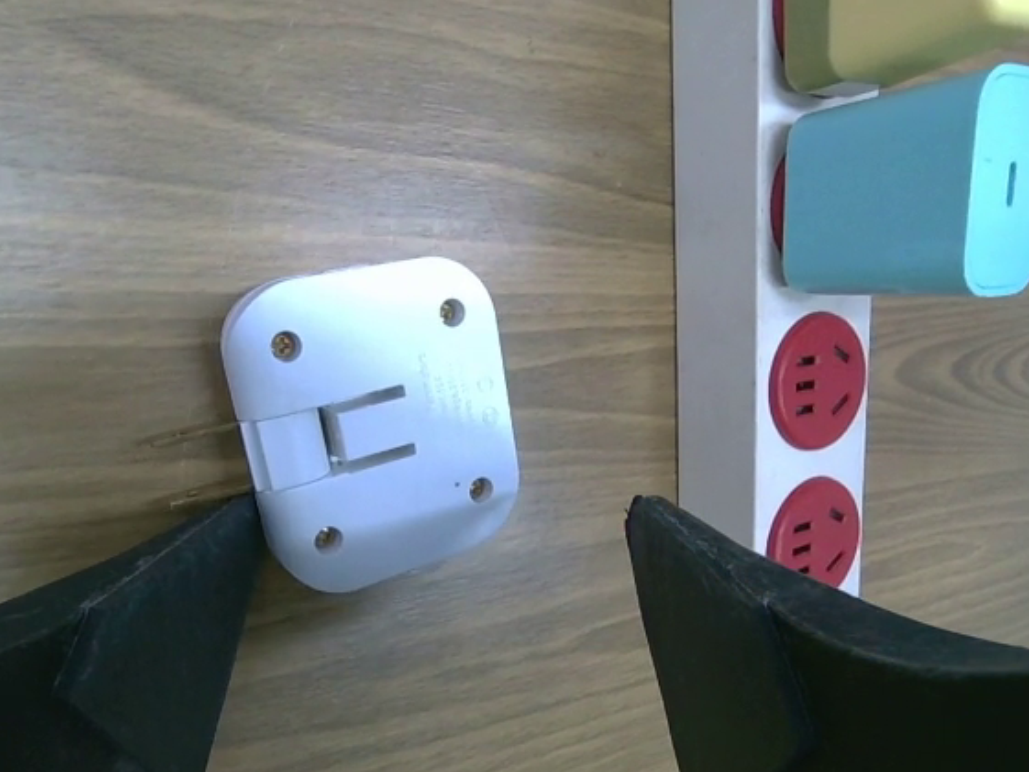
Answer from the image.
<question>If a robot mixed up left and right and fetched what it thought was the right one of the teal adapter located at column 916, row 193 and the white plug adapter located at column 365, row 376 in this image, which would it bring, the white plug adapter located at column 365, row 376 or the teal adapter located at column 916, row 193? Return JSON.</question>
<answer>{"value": "the white plug adapter"}</answer>
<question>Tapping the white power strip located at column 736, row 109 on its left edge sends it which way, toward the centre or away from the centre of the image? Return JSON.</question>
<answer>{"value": "away from the centre"}</answer>
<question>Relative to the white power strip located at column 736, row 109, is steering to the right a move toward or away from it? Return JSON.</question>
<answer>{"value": "toward"}</answer>
